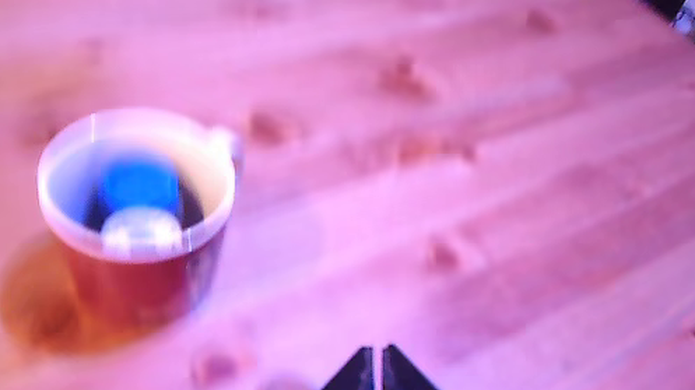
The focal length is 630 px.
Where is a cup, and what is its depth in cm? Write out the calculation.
Position in the image: (143, 283)
Edges: (39, 188), (221, 238)
Size in pixels = sqrt((221 - 39)**2 + (238 - 188)**2) = 189 px
Actual size ~ 7.9 cm
Distance from the camera = focal length * actual size / size in pixels = 630 * 7.9 / 189 = 26.3 cm
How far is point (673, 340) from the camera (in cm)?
39.5
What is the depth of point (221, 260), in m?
0.366
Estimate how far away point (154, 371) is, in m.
0.316
